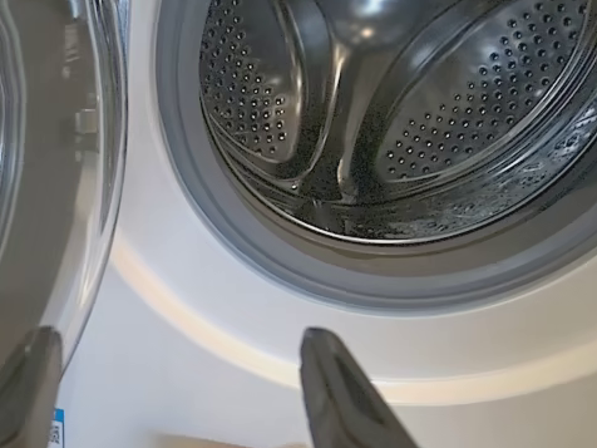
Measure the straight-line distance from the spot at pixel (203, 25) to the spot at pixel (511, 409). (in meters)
roughly 0.357 metres
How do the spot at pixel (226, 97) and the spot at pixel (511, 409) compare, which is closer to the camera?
The spot at pixel (226, 97) is closer.
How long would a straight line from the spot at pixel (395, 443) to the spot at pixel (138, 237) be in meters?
That's roughly 0.396 metres.
